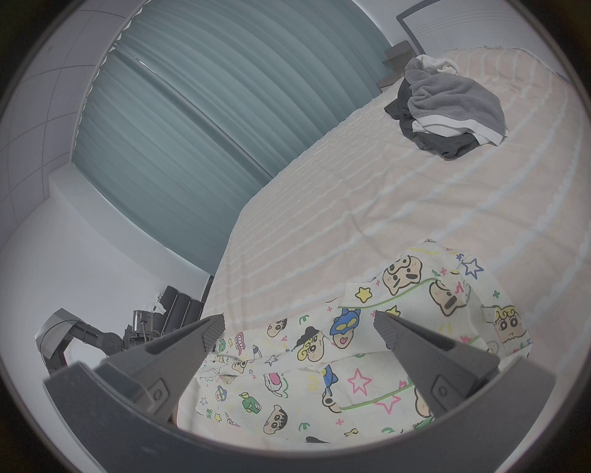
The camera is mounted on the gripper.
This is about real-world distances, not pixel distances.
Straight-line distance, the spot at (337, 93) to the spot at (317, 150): 72.6 centimetres.
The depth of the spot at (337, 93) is 99.9 centimetres.
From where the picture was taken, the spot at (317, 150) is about 83.7 centimetres away.
